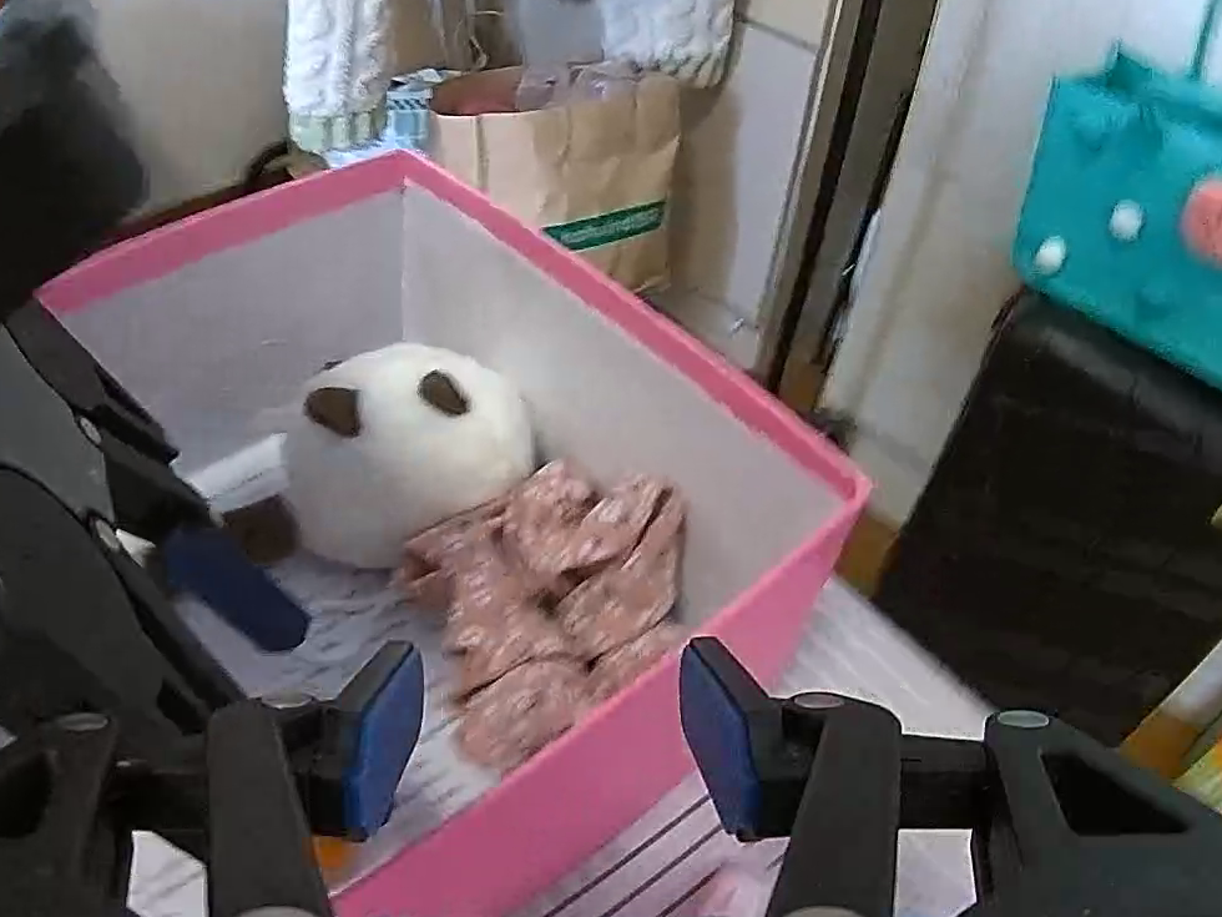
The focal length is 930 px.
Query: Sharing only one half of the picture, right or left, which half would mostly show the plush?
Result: Left.
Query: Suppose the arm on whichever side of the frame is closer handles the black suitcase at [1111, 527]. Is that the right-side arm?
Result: Yes.
